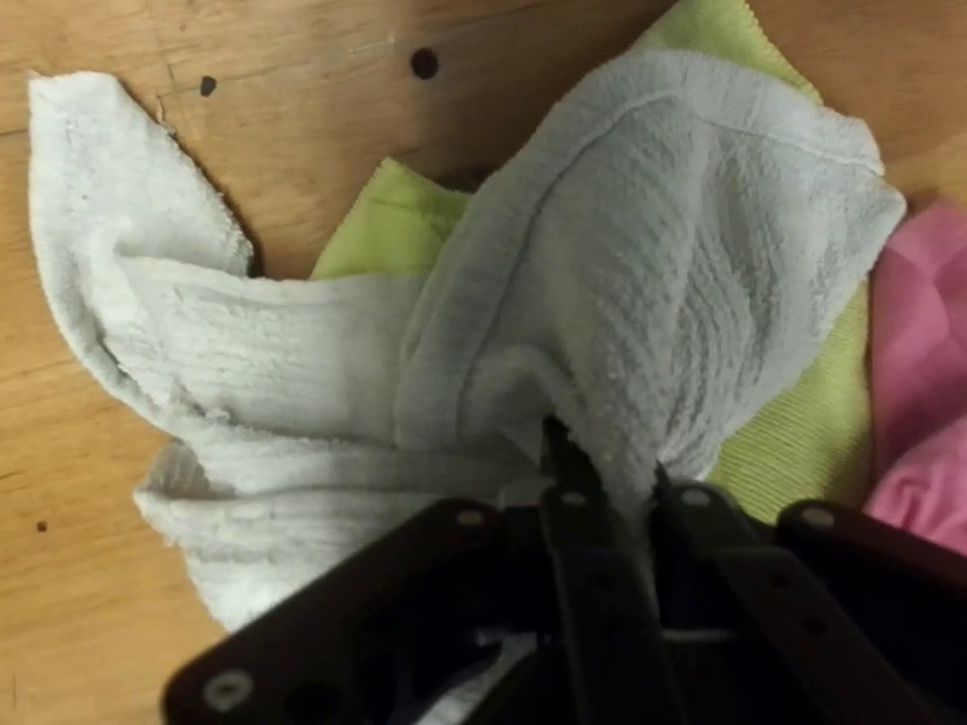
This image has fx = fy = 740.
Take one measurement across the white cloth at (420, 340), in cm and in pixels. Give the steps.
Actual span: about 23.9 cm
Edges: (75, 354), (830, 324)
Apparent span = sqrt((830 - 75)^2 + (354 - 324)^2) = 756 px
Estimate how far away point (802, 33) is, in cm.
24.2
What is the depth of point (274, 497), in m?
0.194
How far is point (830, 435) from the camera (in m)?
0.217
